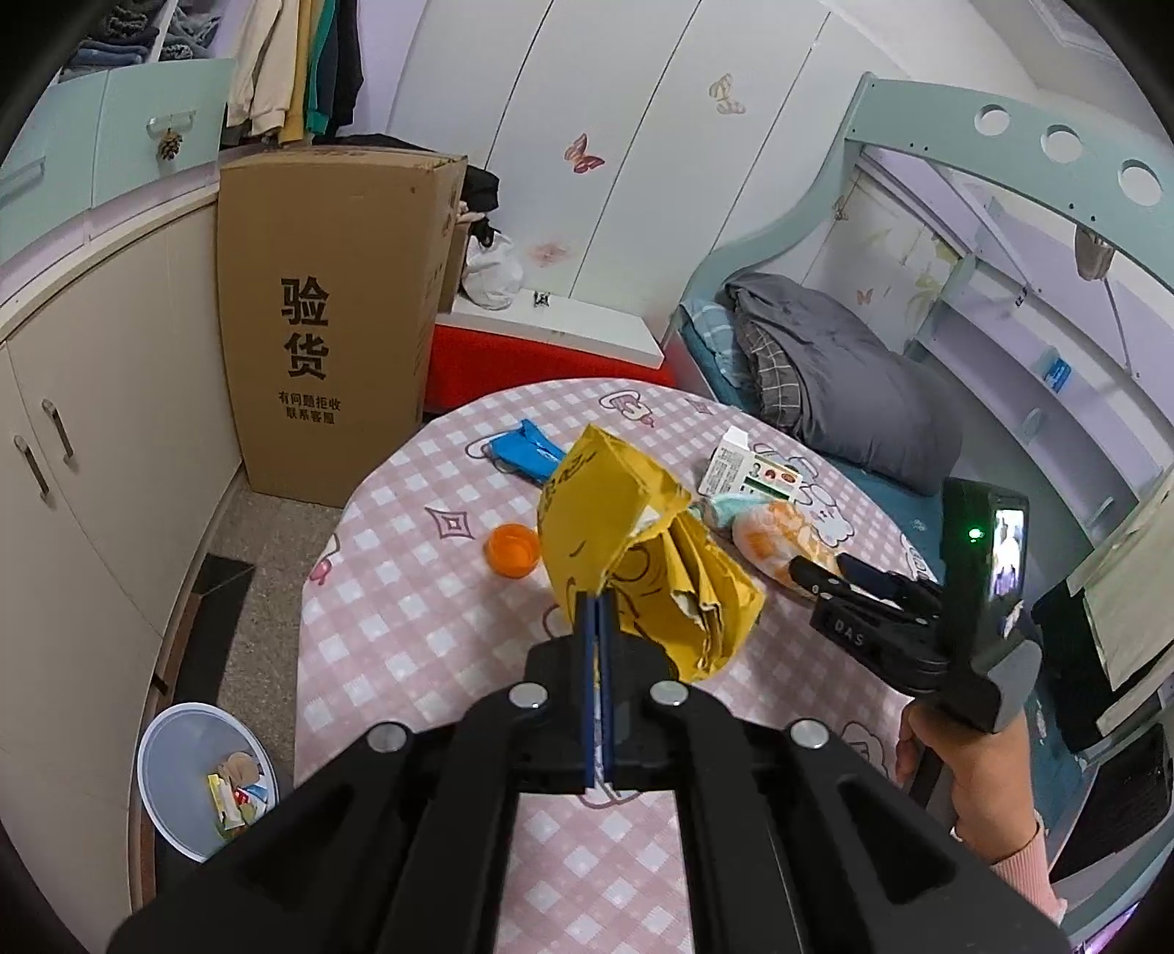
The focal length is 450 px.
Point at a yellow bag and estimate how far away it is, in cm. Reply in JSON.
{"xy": [613, 518], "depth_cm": 12.9}
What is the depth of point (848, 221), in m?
1.231
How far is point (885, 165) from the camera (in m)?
1.019
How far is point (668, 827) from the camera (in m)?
0.164
